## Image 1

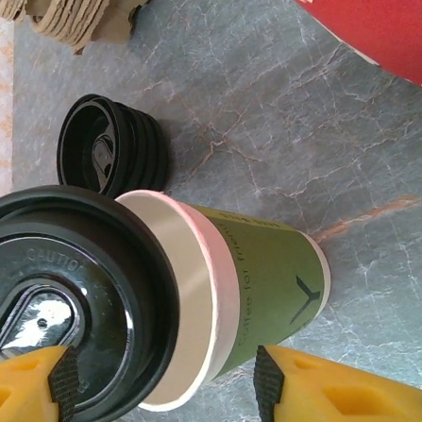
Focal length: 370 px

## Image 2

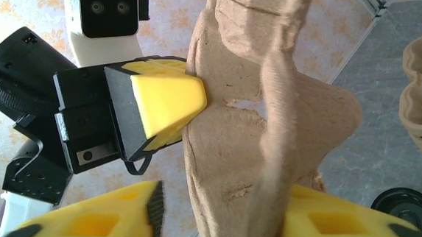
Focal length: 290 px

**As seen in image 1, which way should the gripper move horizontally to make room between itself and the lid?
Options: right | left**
right

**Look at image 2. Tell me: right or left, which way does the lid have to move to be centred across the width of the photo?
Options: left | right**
left

